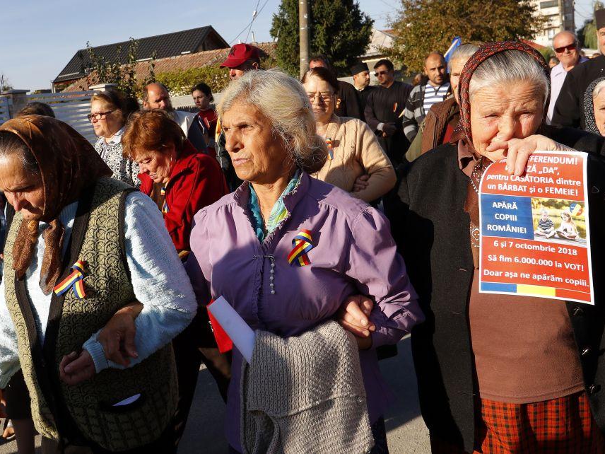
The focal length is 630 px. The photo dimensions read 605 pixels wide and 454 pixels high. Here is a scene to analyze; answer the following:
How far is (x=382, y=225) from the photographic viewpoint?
2.12 metres

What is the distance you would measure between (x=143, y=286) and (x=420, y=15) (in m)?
31.1

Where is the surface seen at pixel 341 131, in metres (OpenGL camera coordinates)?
(0.25, 0.63, -4.12)

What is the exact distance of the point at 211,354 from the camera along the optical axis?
3564mm

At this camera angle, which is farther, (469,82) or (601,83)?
(601,83)

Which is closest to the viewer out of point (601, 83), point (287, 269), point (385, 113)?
point (287, 269)

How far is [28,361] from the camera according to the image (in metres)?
2.34

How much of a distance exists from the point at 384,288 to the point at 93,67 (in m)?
18.5

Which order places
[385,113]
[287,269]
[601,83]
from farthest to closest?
1. [385,113]
2. [601,83]
3. [287,269]

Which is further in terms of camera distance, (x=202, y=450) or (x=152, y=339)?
(x=202, y=450)

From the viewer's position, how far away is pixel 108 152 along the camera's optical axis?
5100 millimetres

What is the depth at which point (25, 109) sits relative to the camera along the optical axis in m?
4.95

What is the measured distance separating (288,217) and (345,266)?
0.26 meters

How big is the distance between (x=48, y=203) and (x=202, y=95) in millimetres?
7316

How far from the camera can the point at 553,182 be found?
179 centimetres

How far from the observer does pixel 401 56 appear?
32675 millimetres

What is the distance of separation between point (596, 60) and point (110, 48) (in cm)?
6953

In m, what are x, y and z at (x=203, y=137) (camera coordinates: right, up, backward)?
(-1.11, 1.01, -7.19)

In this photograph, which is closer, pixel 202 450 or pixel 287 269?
pixel 287 269

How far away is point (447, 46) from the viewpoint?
1153 inches

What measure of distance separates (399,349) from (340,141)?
2081mm

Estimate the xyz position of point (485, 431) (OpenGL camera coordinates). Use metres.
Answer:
(0.63, -0.70, -2.15)

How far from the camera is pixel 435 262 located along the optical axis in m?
2.13
